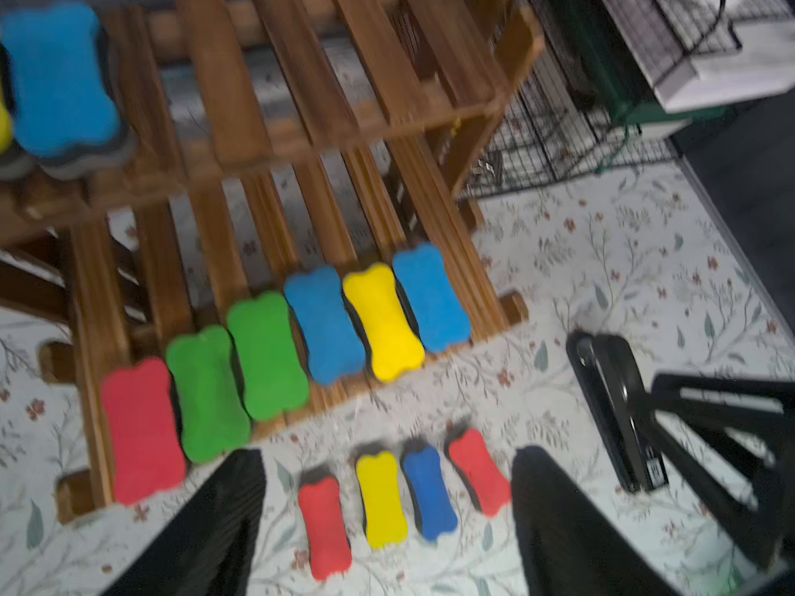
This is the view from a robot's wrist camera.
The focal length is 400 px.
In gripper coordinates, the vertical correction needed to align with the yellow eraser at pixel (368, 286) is 2.3 in down.
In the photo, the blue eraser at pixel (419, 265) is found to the right of the gripper.
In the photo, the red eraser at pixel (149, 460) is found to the left of the gripper.
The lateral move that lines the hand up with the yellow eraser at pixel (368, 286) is 0.3 in left.
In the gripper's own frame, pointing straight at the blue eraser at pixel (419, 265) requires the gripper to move down.
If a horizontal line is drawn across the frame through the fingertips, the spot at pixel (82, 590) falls below it.
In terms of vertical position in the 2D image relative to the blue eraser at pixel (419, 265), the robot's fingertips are further down.
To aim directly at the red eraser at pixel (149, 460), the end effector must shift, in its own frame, down.
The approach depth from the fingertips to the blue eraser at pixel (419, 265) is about 7.2 in.
